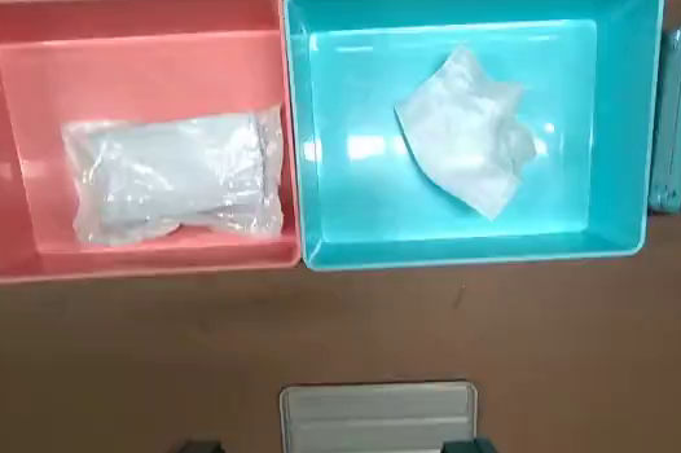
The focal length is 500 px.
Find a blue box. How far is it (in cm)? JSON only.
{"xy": [466, 253], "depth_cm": 51.0}
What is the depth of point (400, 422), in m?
0.613
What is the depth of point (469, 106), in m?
0.515
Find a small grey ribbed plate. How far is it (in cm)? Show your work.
Pixel: (376, 432)
Edge pixels: (282, 441), (476, 434)
Size in pixels = sqrt((476 - 282)^2 + (441 - 434)^2) = 194 px
Physical size: about 24.0 cm
Depth = focal length * physical size / size in pixels = 500 * 24.0 / 194 = 61.9 cm
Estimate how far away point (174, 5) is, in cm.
44.5
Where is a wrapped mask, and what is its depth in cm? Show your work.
Pixel: (171, 176)
Edge pixels: (73, 185), (281, 172)
Size in pixels = sqrt((281 - 73)^2 + (185 - 172)^2) = 208 px
Physical size: about 23.3 cm
Depth = focal length * physical size / size in pixels = 500 * 23.3 / 208 = 56.0 cm
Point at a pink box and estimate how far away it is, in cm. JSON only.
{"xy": [117, 256], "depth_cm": 54.6}
